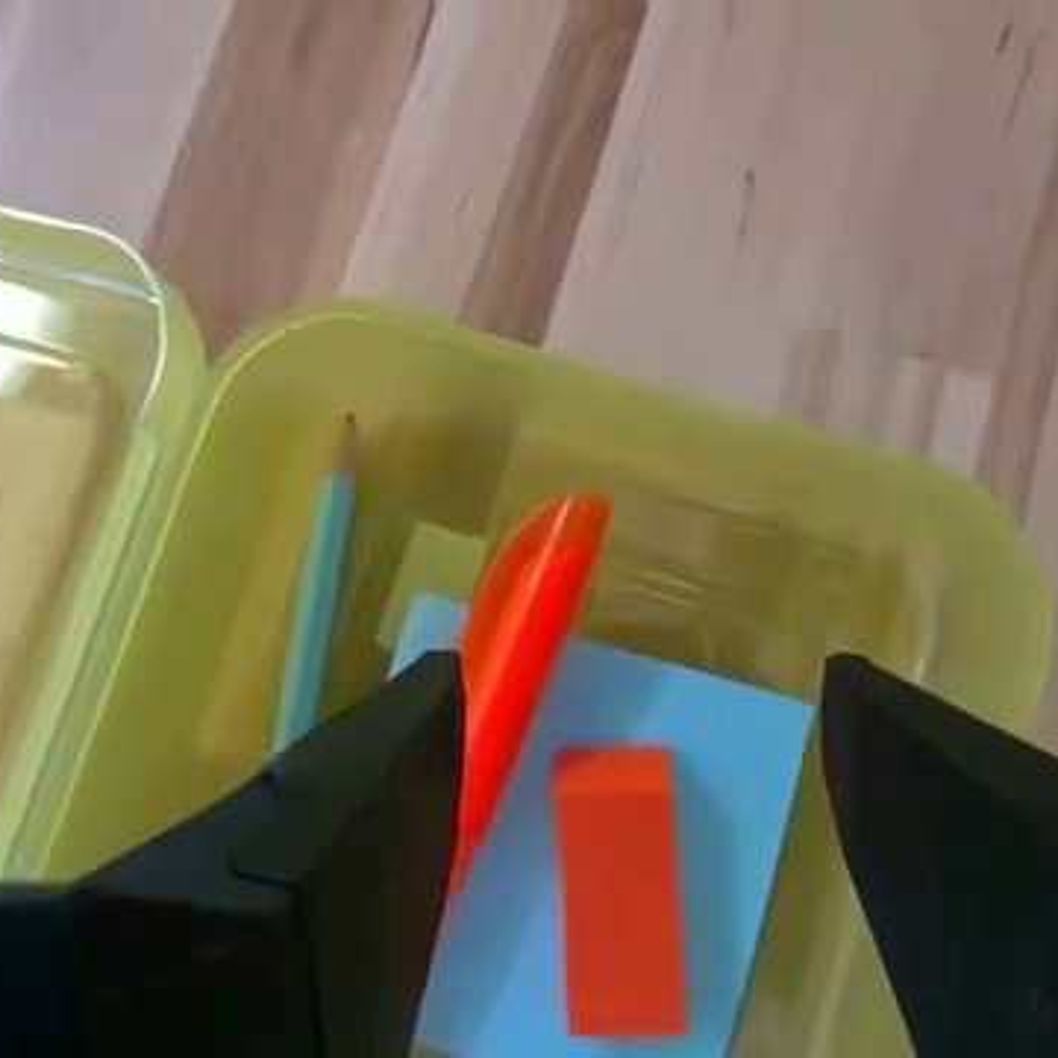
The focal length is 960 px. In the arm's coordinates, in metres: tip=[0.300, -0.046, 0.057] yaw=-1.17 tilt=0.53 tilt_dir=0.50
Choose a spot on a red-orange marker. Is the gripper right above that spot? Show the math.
Red-orange marker: pixel (521, 636)
Where the gripper would land: (652, 706)
Offset right in the image ~ -0.023 m
Offset up in the image ~ 0.012 m
Image right, in the arm's axes = (cos(yaw), sin(yaw)) = (cos(-1.17), sin(-1.17)) = (0.390, -0.921)
Image up, in the arm's axes = (-sin(yaw), cos(yaw)) = (0.921, 0.390)
Move = offset right * image right + offset up * image up = -0.023 * (0.390, -0.921) + 0.012 * (0.921, 0.390) = (0.002, 0.026) m
Goal = tip + move = (0.300, -0.046) + (0.002, 0.026) = (0.302, -0.020) m
Length of the move = sqrt(0.002**2 + 0.026**2) = 0.026 m
Lined up (within 0.02 m)? 0.026 >= 0.02, so no
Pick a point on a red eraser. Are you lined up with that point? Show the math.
Red eraser: pixel (615, 889)
Where the gripper would land: (652, 706)
Offset right in the image ~ -0.007 m
Offset up in the image ~ -0.032 m
Image right, in the arm's axes = (cos(yaw), sin(yaw)) = (cos(-1.17), sin(-1.17)) = (0.390, -0.921)
Image up, in the arm's axes = (-sin(yaw), cos(yaw)) = (0.921, 0.390)
Move = offset right * image right + offset up * image up = -0.007 * (0.390, -0.921) + (-0.032) * (0.921, 0.390) = (-0.032, -0.006) m
Goal = tip + move = (0.300, -0.046) + (-0.032, -0.006) = (0.268, -0.052) m
Length of the move = sqrt((-0.032)**2 + (-0.006)**2) = 0.033 m
Lined up (within 0.02 m)? 0.033 >= 0.02, so no
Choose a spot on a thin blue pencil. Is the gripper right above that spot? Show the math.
Thin blue pencil: pixel (324, 601)
Where the gripper would land: (652, 706)
Offset right in the image ~ -0.063 m
Offset up in the image ~ 0.020 m
Image right, in the arm's axes = (cos(yaw), sin(yaw)) = (cos(-1.17), sin(-1.17)) = (0.390, -0.921)
Image up, in the arm's axes = (-sin(yaw), cos(yaw)) = (0.921, 0.390)
Move = offset right * image right + offset up * image up = -0.063 * (0.390, -0.921) + 0.020 * (0.921, 0.390) = (-0.006, 0.066) m
Goal = tip + move = (0.300, -0.046) + (-0.006, 0.066) = (0.294, 0.020) m
Length of the move = sqrt((-0.006)**2 + 0.066**2) = 0.066 m
Lined up (within 0.02 m)? 0.066 >= 0.02, so no
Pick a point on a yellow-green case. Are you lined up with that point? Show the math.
Yellow-green case: pixel (598, 442)
Where the gripper would land: (652, 706)
Offset right in the image ~ -0.010 m
Offset up in the image ~ 0.053 m
Image right, in the arm's axes = (cos(yaw), sin(yaw)) = (cos(-1.17), sin(-1.17)) = (0.390, -0.921)
Image up, in the arm's axes = (-sin(yaw), cos(yaw)) = (0.921, 0.390)
Move = offset right * image right + offset up * image up = -0.010 * (0.390, -0.921) + 0.053 * (0.921, 0.390) = (0.045, 0.030) m
Goal = tip + move = (0.300, -0.046) + (0.045, 0.030) = (0.345, -0.016) m
Length of the move = sqrt(0.045**2 + 0.030**2) = 0.054 m
Lined up (within 0.02 m)? 0.054 >= 0.02, so no
